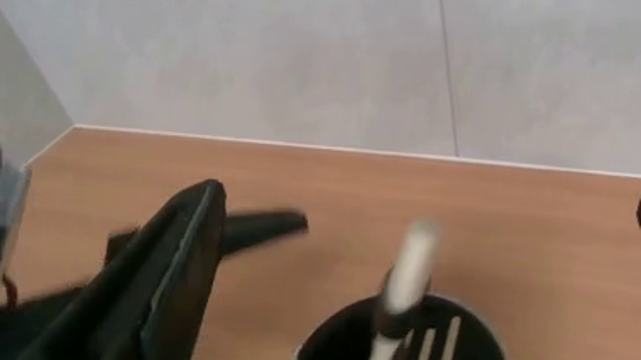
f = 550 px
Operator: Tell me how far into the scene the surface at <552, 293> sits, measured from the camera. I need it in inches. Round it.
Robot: Somewhere near 24in.
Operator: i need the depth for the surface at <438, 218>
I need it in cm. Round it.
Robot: Maybe 75cm.
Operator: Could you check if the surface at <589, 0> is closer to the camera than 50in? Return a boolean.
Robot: True
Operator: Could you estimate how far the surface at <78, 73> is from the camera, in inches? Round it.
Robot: The surface at <78, 73> sits about 42in away.
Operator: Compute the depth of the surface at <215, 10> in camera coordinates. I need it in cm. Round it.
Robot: I'd say 83cm.
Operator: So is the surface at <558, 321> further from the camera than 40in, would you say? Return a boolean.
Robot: False
